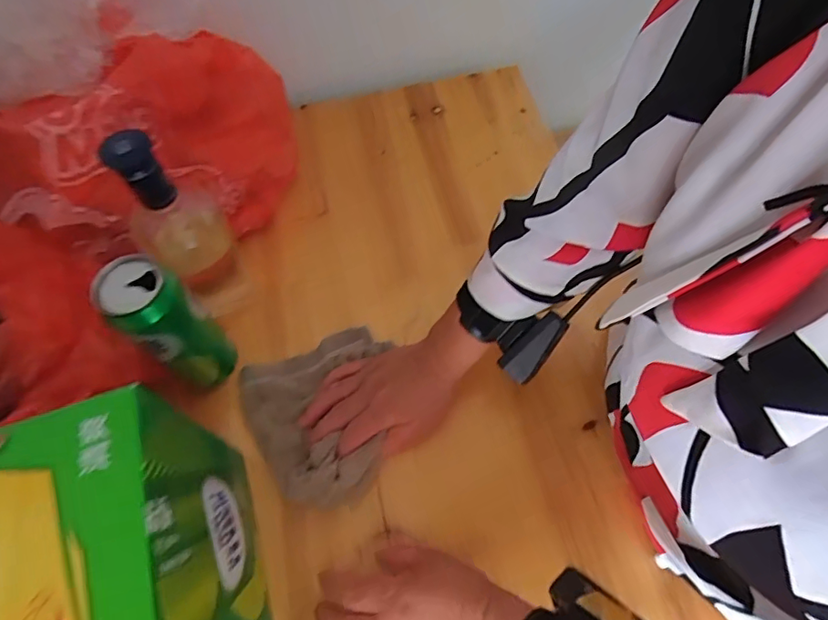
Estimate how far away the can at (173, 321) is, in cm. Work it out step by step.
Edge pixels: (101, 268), (234, 369)
Real size ≈ 15.5 cm
Size in the image = √((234 - 101)² + (369 - 268)²) = 167 px
Focal length ≈ 510 px
Distance = focal length · real size / size in the image = 510 · 15.5 / 167 = 47.3 cm
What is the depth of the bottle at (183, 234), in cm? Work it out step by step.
Edge pixels: (100, 145), (247, 295)
Real size ≈ 20.6 cm
Size in the image = √((247 - 100)² + (295 - 145)²) = 210 px
Distance = focal length · real size / size in the image = 510 · 20.6 / 210 = 50.0 cm
